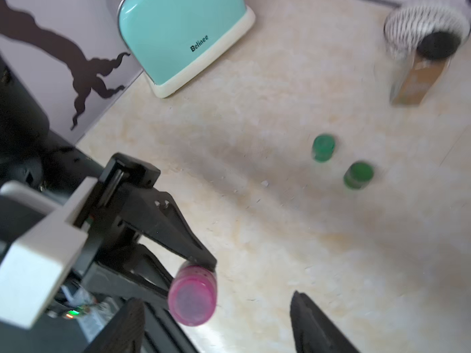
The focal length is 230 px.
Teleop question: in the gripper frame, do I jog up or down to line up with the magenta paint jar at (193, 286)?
Down
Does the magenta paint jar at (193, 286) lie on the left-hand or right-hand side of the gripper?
Left
